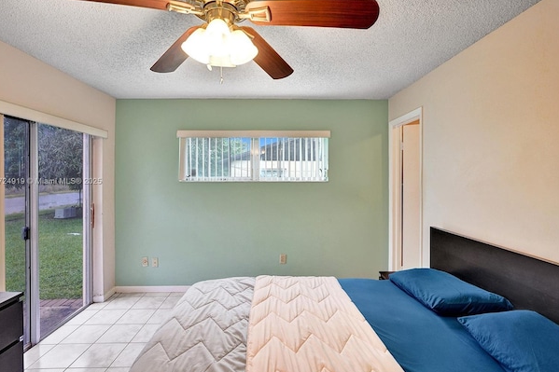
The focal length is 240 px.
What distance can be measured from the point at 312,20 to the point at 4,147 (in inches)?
96.4

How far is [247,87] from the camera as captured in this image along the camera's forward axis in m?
2.72

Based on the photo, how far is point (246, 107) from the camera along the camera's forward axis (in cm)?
314

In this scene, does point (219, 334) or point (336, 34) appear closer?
point (219, 334)

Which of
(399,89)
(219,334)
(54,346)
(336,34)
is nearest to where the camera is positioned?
(219,334)

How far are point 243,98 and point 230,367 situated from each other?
2811 mm

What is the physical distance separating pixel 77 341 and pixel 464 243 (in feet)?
11.1

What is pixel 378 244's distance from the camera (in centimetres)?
318

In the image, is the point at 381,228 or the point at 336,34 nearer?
the point at 336,34

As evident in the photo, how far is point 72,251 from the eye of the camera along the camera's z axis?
8.85 ft

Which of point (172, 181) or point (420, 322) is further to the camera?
point (172, 181)

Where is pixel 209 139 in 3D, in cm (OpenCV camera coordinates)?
(-91, -61, 316)

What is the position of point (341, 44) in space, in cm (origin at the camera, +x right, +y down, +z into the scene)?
(46, -107, 182)

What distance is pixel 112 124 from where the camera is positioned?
121 inches

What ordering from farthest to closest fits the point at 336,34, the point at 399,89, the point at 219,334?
the point at 399,89, the point at 336,34, the point at 219,334

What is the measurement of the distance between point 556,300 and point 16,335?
10.3 ft

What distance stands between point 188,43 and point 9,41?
5.65ft

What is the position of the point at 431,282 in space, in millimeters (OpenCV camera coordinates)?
(1064, 671, 1717)

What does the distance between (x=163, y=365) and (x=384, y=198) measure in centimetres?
286

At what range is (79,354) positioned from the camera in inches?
81.8

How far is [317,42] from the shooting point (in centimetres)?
180

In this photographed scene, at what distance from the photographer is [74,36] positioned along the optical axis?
5.79ft

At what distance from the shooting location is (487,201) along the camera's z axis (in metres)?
1.74
